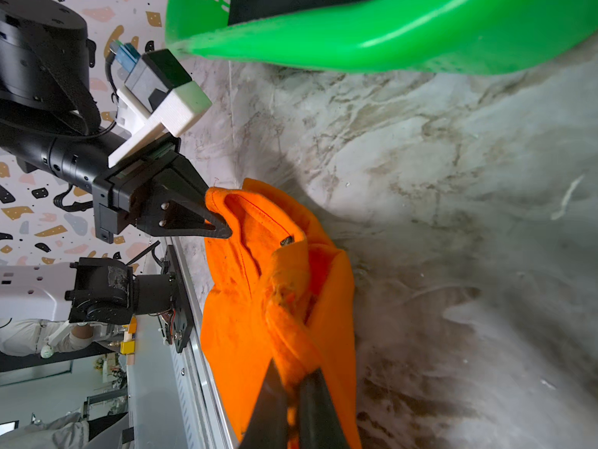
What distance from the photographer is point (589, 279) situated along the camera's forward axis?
0.10m

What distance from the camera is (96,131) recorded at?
0.703 ft

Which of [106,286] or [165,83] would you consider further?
[106,286]

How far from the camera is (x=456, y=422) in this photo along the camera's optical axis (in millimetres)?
123

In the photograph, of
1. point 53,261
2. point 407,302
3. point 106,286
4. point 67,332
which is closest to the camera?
point 407,302

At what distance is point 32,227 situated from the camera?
1.909 feet

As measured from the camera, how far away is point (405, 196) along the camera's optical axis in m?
0.15

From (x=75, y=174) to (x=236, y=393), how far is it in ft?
0.74

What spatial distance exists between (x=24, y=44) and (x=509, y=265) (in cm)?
30.5

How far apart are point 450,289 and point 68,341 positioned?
5.395 ft

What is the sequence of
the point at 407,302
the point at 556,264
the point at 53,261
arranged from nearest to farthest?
the point at 556,264, the point at 407,302, the point at 53,261

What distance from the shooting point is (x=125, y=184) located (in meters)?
0.19

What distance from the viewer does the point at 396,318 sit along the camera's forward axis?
15.0 centimetres

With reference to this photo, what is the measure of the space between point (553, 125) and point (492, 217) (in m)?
0.04

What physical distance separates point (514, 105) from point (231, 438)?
35.3 cm

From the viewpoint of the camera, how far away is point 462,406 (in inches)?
4.81

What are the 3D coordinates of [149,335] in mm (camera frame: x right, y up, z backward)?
(-359, -247, -618)

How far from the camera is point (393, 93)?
16.4cm

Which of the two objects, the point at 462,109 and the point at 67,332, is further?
the point at 67,332

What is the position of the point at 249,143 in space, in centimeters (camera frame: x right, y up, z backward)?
(-6.0, 9.1, -31.1)

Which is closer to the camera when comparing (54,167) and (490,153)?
(490,153)

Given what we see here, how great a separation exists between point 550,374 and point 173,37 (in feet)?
1.19

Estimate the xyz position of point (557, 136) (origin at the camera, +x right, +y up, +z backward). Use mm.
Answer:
(104, 33, -105)
